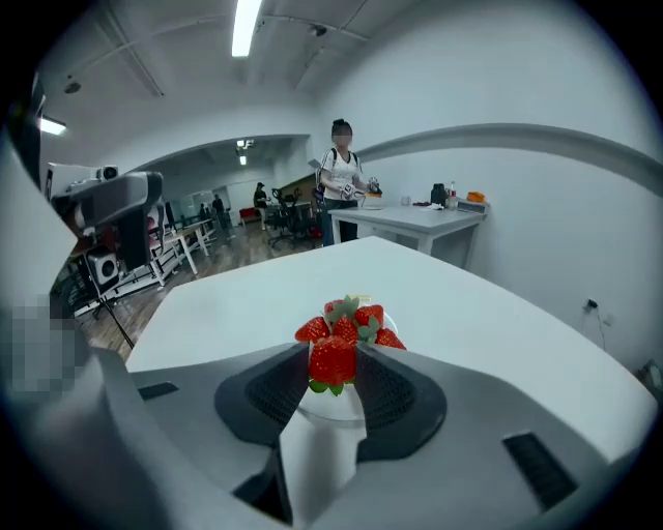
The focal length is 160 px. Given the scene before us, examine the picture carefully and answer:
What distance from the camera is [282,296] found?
25.6 centimetres

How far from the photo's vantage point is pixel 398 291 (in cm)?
23.7

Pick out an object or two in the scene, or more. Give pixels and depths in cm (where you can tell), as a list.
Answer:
- plate [333,409]: 10.2 cm
- held strawberry [333,361]

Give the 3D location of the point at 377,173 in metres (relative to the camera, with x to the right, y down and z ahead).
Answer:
(0.619, -1.250, 1.905)

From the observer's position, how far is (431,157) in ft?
4.014

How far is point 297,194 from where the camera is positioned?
9.517 feet

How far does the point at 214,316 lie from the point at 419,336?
30.0cm

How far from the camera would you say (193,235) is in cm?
350.7

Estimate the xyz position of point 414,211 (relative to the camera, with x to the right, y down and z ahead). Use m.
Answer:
(0.609, -0.395, 1.041)

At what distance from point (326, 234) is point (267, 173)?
5345 mm

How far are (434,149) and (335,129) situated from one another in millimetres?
975

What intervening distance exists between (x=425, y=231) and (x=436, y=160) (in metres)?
1.197

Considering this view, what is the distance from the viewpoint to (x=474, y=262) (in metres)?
1.133

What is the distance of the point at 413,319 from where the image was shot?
0.596 feet

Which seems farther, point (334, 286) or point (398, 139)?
point (398, 139)

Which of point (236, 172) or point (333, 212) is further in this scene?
point (236, 172)

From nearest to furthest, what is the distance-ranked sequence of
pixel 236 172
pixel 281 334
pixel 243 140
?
pixel 281 334 → pixel 243 140 → pixel 236 172

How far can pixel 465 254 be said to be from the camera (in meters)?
1.198
